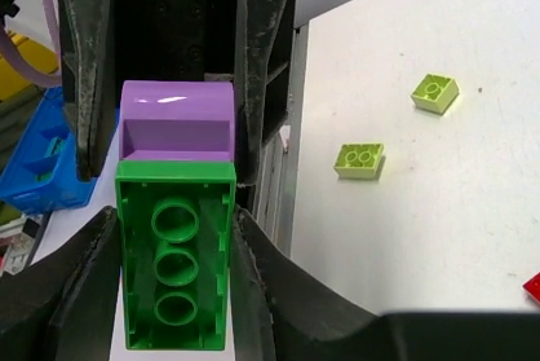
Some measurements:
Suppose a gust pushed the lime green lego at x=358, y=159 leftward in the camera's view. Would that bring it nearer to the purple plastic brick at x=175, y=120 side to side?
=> yes
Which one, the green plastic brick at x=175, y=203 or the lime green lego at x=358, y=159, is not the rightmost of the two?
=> the green plastic brick
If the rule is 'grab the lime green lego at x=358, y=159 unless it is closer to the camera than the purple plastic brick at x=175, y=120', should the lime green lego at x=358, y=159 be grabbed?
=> yes
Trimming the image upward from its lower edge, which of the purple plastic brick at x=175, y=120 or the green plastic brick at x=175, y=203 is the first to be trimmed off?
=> the green plastic brick
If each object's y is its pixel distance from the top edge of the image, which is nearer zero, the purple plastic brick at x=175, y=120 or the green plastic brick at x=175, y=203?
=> the purple plastic brick
